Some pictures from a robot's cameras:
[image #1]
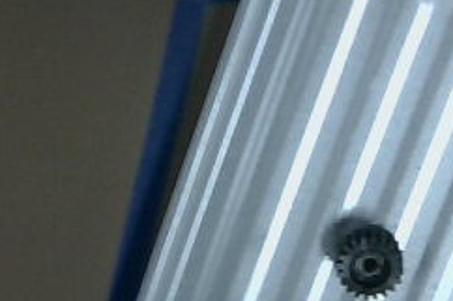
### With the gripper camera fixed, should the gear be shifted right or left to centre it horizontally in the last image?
left

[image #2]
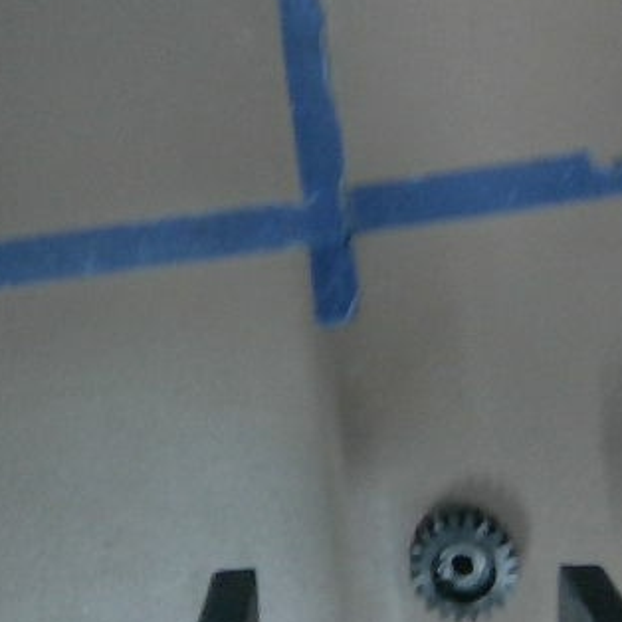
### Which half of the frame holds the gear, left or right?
right

